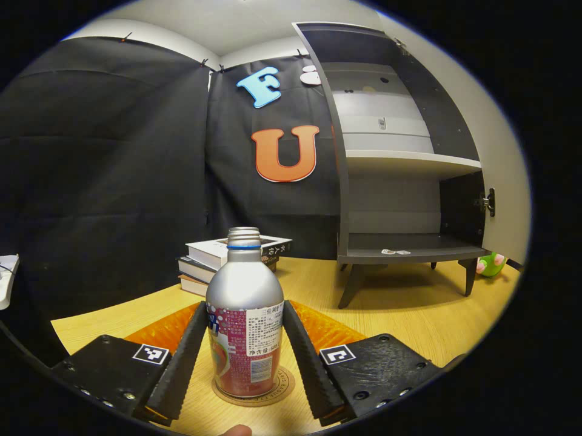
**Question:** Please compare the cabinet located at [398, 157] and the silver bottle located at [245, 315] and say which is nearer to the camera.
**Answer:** The silver bottle

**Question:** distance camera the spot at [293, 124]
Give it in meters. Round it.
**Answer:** 0.79 m

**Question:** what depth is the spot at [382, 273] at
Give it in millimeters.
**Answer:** 534 mm

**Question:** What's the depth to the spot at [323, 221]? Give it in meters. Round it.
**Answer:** 0.73 m

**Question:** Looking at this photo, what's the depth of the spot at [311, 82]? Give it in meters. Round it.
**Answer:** 0.78 m

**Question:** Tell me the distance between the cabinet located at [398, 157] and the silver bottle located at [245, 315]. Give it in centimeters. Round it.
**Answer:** 34 cm

